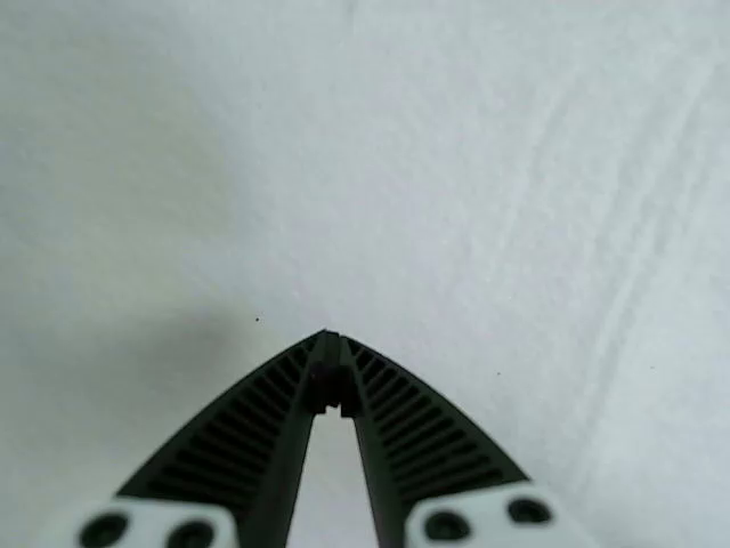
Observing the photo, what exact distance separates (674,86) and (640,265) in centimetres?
5.3

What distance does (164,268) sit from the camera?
0.165 meters

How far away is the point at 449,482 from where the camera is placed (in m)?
0.083

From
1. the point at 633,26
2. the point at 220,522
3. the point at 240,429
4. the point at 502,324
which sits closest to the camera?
the point at 220,522

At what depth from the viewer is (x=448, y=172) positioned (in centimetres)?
15.2

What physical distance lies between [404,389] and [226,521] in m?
0.045

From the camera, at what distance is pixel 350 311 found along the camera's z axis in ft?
0.558

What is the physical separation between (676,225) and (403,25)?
101 millimetres

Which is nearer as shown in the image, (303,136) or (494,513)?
(494,513)

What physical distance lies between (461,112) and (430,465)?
9.8 cm

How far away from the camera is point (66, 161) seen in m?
0.153

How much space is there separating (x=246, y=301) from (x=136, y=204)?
0.045 metres

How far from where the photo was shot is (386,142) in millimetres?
149

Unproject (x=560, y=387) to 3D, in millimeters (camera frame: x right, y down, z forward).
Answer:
(68, 40, 181)

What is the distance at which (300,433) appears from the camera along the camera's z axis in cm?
10.6

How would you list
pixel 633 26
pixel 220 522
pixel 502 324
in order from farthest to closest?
pixel 502 324, pixel 633 26, pixel 220 522

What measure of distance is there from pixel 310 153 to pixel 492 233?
60 mm

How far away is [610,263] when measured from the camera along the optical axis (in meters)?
0.162

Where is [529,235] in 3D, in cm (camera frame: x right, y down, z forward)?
(5.1, -1.2, 15.9)

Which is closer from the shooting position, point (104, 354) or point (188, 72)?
point (188, 72)

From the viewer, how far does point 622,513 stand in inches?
7.97

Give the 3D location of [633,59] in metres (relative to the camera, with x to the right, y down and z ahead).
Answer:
(0.072, -0.058, 0.139)

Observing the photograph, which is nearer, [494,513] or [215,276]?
[494,513]
